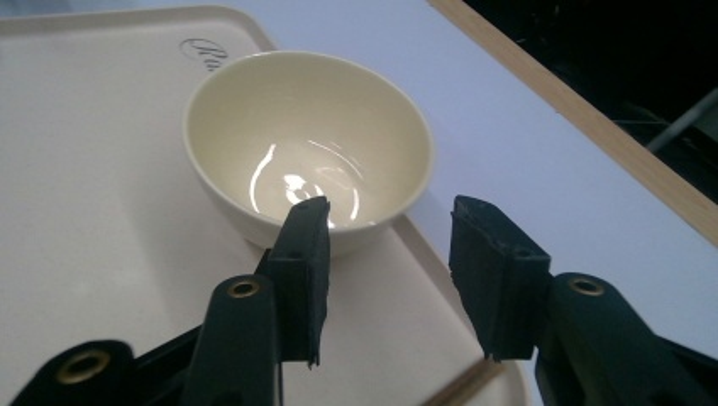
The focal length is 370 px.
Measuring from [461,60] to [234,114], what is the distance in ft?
0.87

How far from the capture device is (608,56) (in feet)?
5.08

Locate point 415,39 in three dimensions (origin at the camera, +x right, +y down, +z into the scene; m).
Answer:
(0.060, -0.171, 0.383)

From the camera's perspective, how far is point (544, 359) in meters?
0.07

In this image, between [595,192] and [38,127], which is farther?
[595,192]

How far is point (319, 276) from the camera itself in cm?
7.8

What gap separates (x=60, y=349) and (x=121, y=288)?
0.106 feet

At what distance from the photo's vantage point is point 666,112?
154.5 cm

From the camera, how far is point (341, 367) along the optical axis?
17.8 centimetres

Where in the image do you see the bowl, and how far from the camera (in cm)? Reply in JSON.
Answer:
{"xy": [309, 149], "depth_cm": 23.4}

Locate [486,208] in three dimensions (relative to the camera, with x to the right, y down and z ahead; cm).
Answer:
(3.2, 0.2, 9.2)

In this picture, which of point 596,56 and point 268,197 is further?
point 596,56

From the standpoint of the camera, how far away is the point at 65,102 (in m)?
0.23

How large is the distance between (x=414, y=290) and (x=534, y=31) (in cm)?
168.7

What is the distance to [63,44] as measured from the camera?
265 millimetres

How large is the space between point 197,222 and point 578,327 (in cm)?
19.4

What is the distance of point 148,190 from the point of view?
0.21 meters

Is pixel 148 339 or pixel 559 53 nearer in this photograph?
pixel 148 339
